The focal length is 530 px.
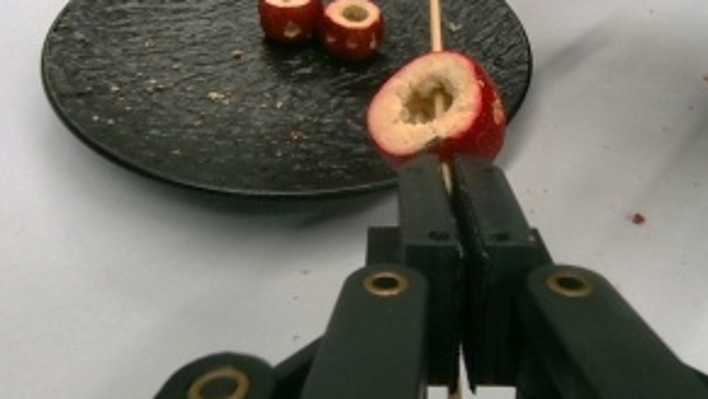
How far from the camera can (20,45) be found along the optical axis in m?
0.258

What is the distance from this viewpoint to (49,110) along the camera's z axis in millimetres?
228

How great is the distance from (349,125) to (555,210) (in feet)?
0.287

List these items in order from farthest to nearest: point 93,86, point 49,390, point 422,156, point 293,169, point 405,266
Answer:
point 93,86
point 293,169
point 49,390
point 422,156
point 405,266

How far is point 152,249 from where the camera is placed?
0.184 metres

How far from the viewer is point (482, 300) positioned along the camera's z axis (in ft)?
0.256

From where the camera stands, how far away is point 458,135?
11.5cm

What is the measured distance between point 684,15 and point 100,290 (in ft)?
1.124

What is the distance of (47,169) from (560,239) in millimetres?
193

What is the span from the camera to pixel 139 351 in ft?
0.526

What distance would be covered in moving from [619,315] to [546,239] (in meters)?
0.133

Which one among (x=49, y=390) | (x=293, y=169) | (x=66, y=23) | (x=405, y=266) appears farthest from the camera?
(x=66, y=23)

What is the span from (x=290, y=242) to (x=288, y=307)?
2.5 cm

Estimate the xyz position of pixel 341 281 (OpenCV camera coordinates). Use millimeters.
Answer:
(-4, 27, 177)

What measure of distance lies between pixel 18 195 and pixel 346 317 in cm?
17.8

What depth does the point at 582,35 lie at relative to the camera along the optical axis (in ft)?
0.934

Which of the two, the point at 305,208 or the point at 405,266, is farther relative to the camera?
the point at 305,208

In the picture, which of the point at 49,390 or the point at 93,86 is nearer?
the point at 49,390

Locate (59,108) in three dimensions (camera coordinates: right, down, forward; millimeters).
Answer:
(-104, -33, 192)

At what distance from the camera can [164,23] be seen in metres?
0.250

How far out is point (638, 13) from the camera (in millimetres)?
304

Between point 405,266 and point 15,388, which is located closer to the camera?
point 405,266

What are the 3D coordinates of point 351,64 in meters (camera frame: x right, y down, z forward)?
(-0.001, -0.063, 0.242)
